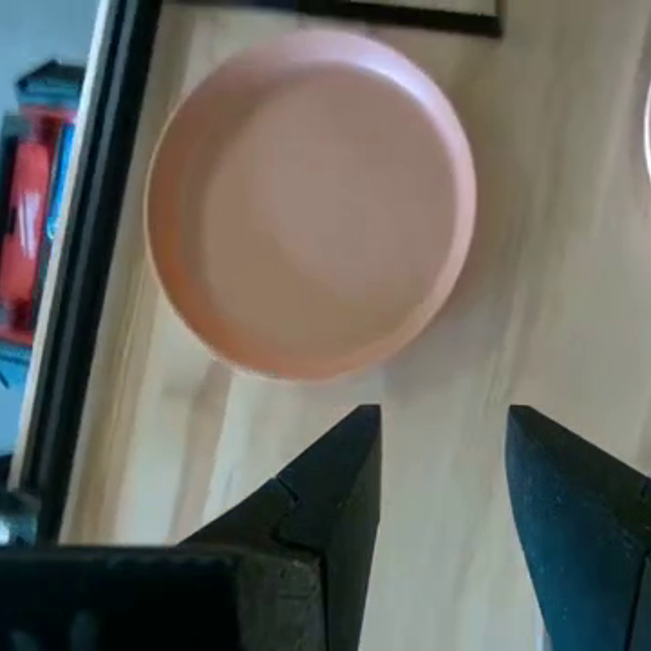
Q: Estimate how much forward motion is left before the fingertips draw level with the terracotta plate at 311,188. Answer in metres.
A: 0.238m.
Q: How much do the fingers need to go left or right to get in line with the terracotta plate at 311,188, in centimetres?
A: 5.9cm to the left.
